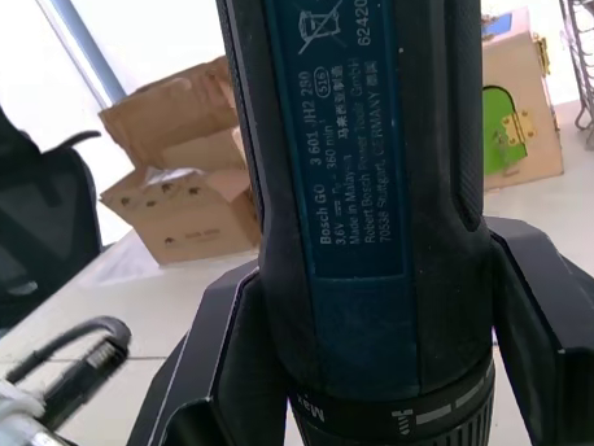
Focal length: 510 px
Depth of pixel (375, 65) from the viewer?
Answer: 2.4 in
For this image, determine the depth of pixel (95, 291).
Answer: 24.8 in
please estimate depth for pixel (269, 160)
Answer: 2.7 in
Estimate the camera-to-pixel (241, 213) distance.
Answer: 22.9 in
